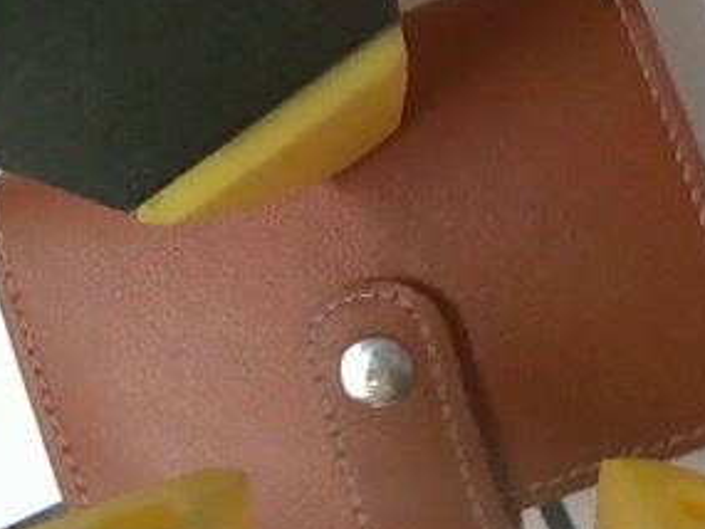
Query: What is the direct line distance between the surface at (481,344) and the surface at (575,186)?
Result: 26 millimeters
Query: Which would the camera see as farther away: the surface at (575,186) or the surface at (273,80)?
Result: The surface at (575,186)
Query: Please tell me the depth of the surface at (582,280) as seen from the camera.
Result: 135 millimeters
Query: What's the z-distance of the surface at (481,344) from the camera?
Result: 137 millimeters
